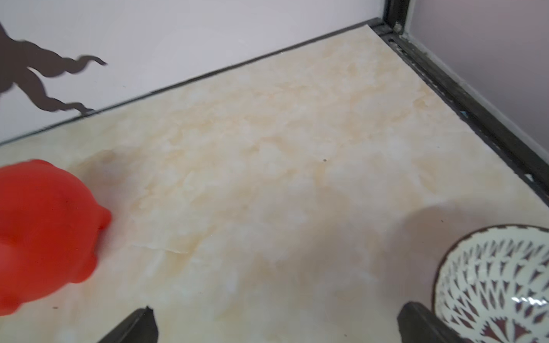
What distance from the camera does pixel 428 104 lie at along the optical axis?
0.31 meters

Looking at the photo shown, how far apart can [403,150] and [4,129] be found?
0.63m

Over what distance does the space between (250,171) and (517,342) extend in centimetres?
25.5

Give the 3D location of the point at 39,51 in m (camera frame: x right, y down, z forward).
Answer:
(-0.355, -0.169, 0.399)

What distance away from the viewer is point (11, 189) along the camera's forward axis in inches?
8.19

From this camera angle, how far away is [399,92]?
0.34 m

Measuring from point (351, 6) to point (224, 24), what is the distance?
222 mm

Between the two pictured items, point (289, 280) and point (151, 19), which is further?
point (151, 19)

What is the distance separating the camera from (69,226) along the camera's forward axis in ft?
0.76

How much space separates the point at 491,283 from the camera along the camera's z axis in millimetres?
175

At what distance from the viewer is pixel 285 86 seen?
0.39 metres

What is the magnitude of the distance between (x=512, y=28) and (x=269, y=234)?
0.34 m

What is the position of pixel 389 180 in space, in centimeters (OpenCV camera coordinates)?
(11.9, 0.8, 26.6)

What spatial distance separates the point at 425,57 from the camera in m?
0.43

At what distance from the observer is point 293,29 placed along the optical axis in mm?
458

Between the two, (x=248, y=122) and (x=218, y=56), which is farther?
(x=218, y=56)

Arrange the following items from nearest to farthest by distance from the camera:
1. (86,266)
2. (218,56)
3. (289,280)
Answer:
(289,280), (86,266), (218,56)

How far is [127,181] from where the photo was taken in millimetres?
332

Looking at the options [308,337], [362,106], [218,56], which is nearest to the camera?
[308,337]

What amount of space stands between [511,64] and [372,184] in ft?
0.72

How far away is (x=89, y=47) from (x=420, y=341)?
0.53m

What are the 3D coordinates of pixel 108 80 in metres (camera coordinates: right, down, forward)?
(-0.281, -0.144, 0.447)

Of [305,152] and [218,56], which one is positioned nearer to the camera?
[305,152]
